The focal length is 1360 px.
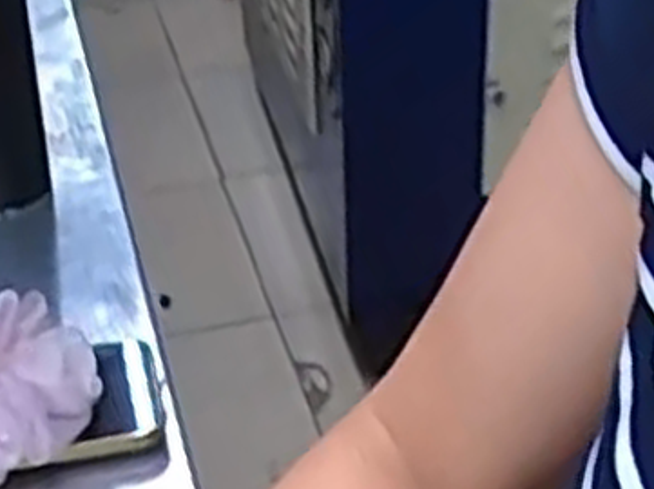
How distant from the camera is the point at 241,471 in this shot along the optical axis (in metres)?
1.849

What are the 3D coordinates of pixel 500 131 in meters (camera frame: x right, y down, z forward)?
(0.222, -0.146, 1.754)

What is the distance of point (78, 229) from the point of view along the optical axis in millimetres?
896

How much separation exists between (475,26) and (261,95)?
83.0 centimetres

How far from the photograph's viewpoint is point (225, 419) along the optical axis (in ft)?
6.213

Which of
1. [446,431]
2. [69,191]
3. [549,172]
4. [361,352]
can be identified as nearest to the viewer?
[549,172]

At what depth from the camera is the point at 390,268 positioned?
1.901m

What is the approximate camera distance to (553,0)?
5.888 ft

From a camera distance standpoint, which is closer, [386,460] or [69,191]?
[386,460]

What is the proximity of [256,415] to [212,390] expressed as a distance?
3.03 inches

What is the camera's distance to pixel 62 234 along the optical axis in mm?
894

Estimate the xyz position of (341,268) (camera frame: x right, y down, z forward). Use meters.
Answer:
(0.020, 0.033, 1.883)

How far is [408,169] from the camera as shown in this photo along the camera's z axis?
1882mm

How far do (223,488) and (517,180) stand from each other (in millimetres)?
1480

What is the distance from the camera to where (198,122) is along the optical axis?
2525 millimetres

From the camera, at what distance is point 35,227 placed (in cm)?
90.4

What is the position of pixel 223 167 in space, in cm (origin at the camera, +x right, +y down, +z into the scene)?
(-18.7, -14.0, 245.6)

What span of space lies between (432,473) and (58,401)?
0.330 meters

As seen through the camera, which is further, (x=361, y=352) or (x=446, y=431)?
(x=361, y=352)

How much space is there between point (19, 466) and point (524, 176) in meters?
0.400

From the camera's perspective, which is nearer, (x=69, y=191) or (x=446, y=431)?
(x=446, y=431)

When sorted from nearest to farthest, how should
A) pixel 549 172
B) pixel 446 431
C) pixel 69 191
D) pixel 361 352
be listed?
pixel 549 172, pixel 446 431, pixel 69 191, pixel 361 352

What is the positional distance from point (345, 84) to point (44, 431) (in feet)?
3.735
